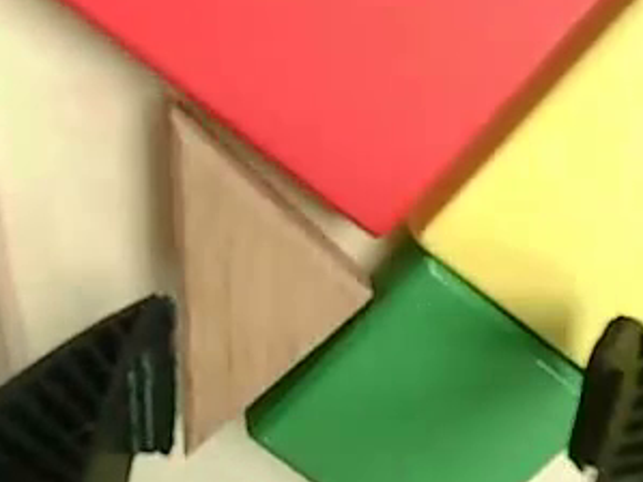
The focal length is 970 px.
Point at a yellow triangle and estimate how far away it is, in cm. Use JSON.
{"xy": [641, 196], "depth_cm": 12.0}
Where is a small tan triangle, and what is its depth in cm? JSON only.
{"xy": [269, 289], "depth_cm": 12.4}
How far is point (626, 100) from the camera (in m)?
0.116
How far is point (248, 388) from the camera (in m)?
0.128
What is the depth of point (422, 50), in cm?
11.3
